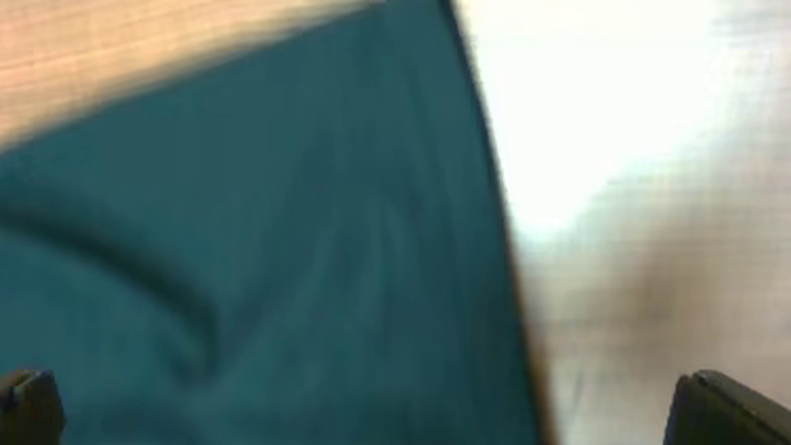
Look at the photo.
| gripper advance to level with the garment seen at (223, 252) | 6 inches |
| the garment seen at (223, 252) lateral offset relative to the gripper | 2 inches to the left |
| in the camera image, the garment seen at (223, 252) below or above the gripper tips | above |
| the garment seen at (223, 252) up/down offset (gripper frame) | 3 inches down |
